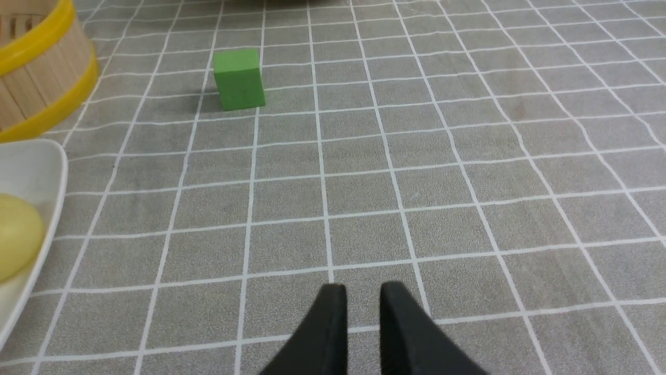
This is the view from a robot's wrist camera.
Between point [297, 174] and point [394, 335], how far is it, in inches? Digits only.

9.4

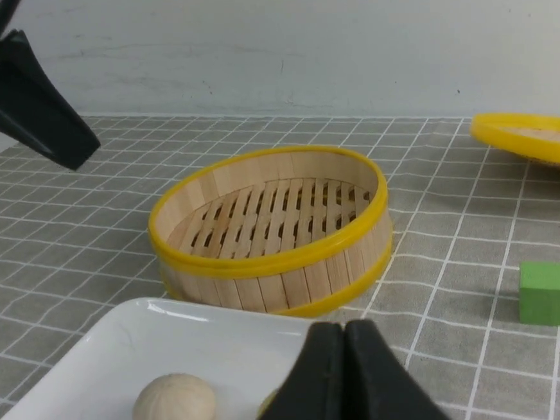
Between point [207, 409] and point [43, 294], how far is it, in inches? Digits only.

10.5

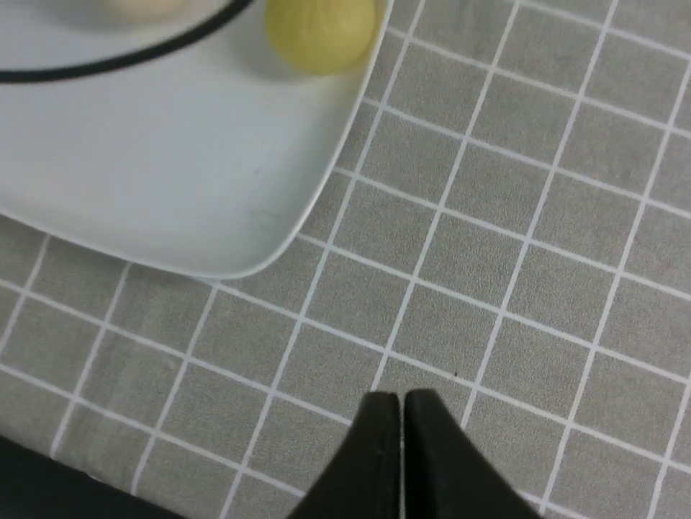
Between point [340, 313] and point [327, 94], how far is it, in inches? Digits only.

4.6

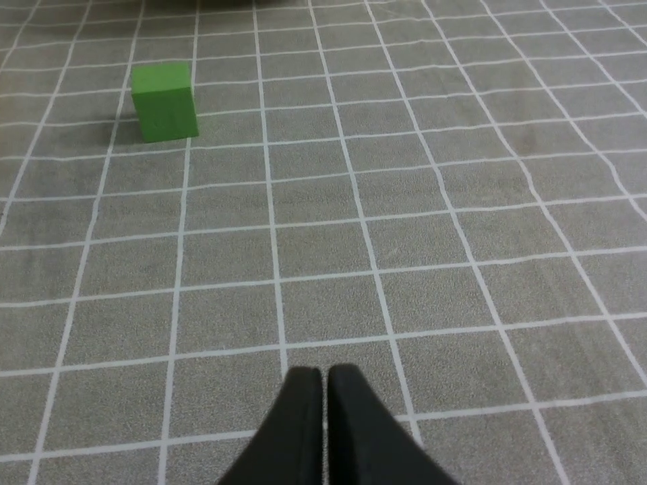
Between point [372, 442] and point [223, 331], how far is it, in inches? Digits only.

7.7

